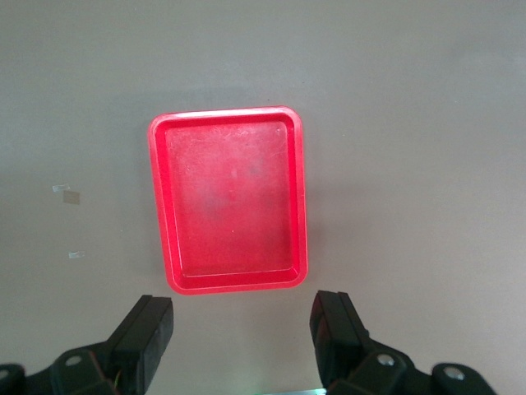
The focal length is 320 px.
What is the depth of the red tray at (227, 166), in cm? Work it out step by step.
True span ≈ 32.7 cm
Edge pixels: (223, 111), (235, 290)
Span in pixels = √((235 - 223)² + (290 - 111)²) = 179 px
Depth = focal length · true span / span in pixels = 320 · 32.7 / 179 = 58.5 cm
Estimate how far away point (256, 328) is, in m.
0.650
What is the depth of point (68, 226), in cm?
59.6
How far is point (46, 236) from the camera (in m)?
0.599
